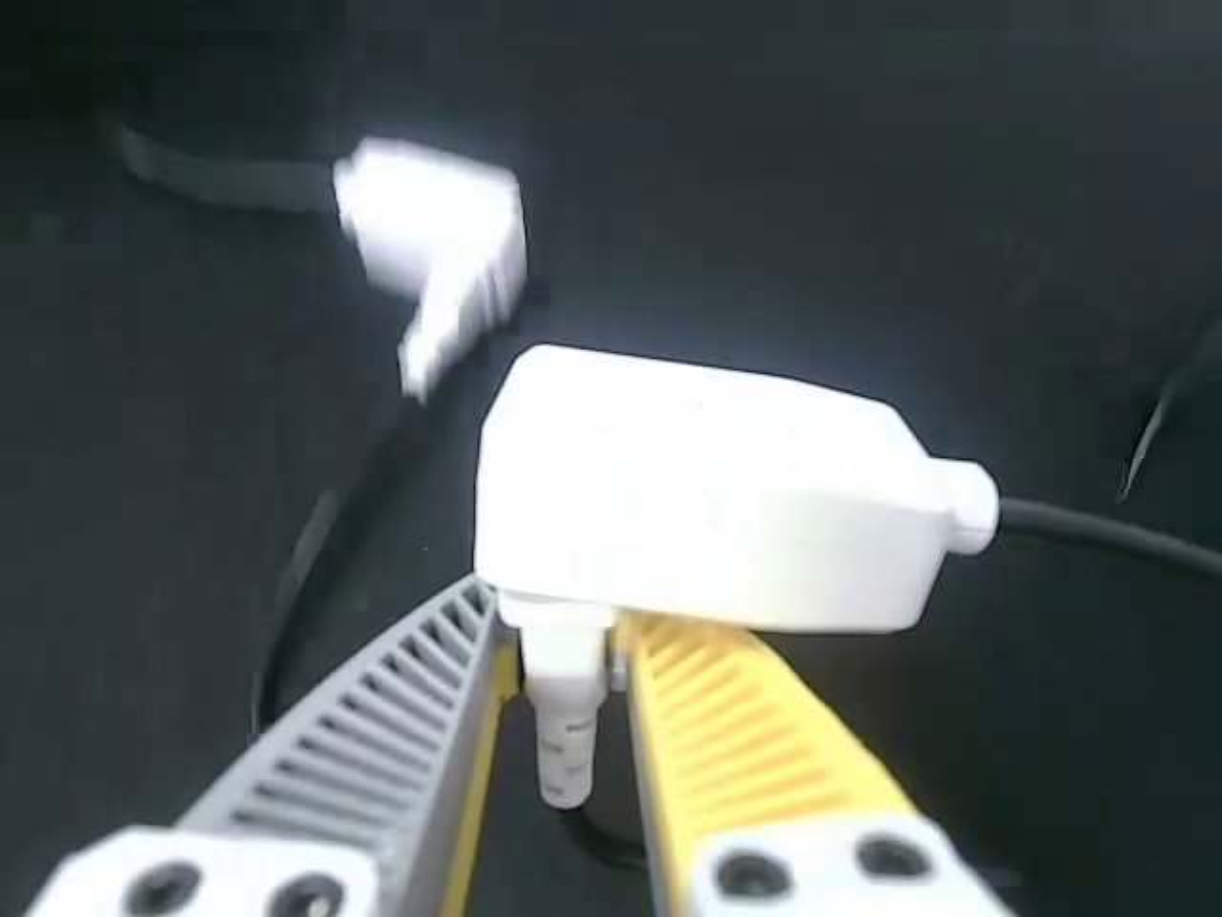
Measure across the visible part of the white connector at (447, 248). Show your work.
Actual size ≈ 5.2 cm
Edge pixels: (368, 278), (522, 221)
Size in the image = √((522 − 368)² + (278 − 221)²) = 164 px
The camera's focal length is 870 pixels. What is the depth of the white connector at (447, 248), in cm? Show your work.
Distance from the camera = focal length × actual size ÷ size in the image = 870 × 5.2 ÷ 164 = 27.6 cm
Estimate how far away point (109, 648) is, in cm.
22.2
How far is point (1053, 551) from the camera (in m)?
0.264
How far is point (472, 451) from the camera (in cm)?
25.7
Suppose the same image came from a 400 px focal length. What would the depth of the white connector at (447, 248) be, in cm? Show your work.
Distance from the camera = focal length × actual size ÷ size in the image = 400 × 5.2 ÷ 164 = 12.7 cm
